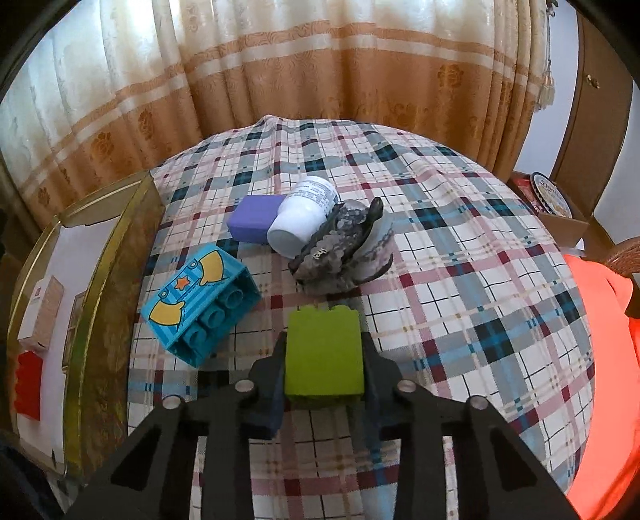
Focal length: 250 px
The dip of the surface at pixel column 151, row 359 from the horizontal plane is 0°.
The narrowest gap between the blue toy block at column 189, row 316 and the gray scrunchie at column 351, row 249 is 2.2 centimeters.
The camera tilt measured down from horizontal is 50°.
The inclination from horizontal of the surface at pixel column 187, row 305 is 1°.
